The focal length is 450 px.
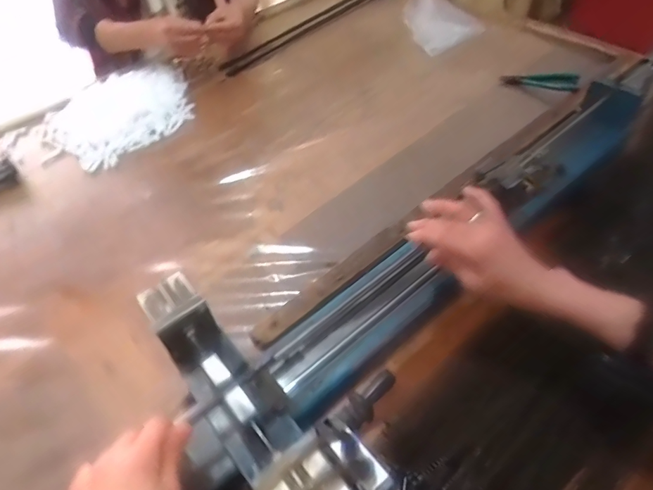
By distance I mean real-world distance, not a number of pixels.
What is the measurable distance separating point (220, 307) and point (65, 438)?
23.0cm

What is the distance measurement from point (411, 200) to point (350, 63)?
1.110 feet

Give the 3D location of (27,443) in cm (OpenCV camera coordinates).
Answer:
(-33.0, 22.0, 49.2)

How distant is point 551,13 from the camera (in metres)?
1.769

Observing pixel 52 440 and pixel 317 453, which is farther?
pixel 52 440

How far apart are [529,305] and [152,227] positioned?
57.2 cm

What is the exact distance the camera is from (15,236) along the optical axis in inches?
28.53

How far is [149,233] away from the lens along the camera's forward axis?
2.375ft

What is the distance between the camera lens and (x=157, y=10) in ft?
3.550

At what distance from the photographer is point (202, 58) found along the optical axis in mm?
1037

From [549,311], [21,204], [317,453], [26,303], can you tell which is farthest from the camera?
[21,204]

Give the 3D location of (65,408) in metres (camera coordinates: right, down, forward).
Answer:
(-0.309, 0.193, 0.526)

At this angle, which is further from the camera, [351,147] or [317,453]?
[351,147]

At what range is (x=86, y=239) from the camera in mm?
709

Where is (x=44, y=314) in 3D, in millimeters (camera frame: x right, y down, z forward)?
(-399, 98, 631)

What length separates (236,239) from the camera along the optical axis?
2.296 feet

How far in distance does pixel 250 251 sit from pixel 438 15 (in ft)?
2.240

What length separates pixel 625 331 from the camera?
16.12 inches

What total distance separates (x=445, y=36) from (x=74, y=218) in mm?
828

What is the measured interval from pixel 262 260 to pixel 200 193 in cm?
20.5

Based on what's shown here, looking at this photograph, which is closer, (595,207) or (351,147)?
(595,207)

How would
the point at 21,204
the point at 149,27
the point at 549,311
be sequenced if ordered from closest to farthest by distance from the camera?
the point at 549,311 < the point at 21,204 < the point at 149,27

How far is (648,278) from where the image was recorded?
2.353ft
